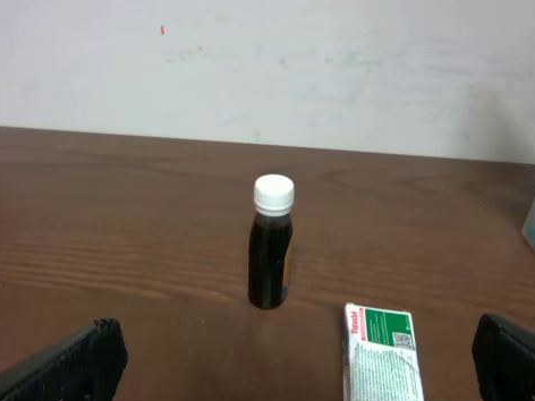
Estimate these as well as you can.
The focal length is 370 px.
<question>sideways + vertical offset from gripper axis to the green-and-white box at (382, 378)
[1] 0.059 m to the left and 0.131 m down
[2] 0.059 m to the left and 0.131 m up
[3] 0.059 m to the right and 0.131 m up
[4] 0.059 m to the right and 0.131 m down</question>
<answer>4</answer>
<question>The small dark bottle - right of the hand or not?
[1] Yes
[2] No</question>
<answer>2</answer>
<question>Looking at the gripper, is the white cap off to its left or its right?
[1] right
[2] left</question>
<answer>2</answer>
<question>Tell me whether the jaws would still fall short of the white cap once pushed 0.1 m along their axis.
[1] No
[2] Yes</question>
<answer>2</answer>
<question>How far does the arm still need to advance before the fingertips are even with the green-and-white box?
[1] 0.130 m
[2] 0.090 m</question>
<answer>2</answer>
